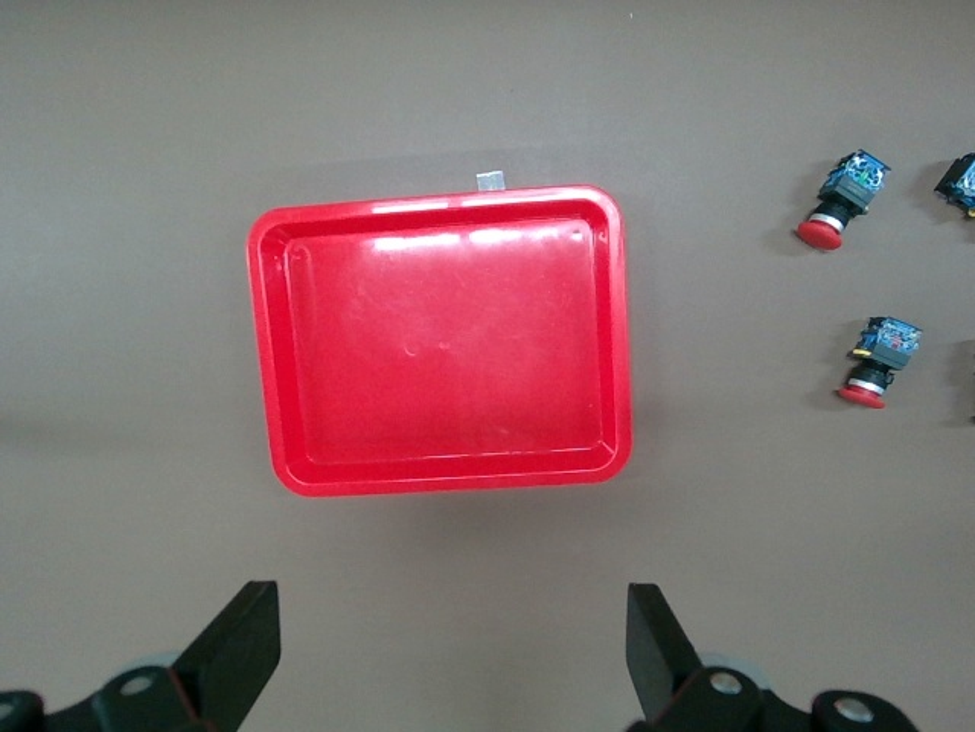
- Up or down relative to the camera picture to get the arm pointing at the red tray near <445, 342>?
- up
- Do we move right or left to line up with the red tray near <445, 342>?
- left
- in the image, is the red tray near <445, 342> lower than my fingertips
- no
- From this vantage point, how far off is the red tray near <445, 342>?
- 0.560 meters
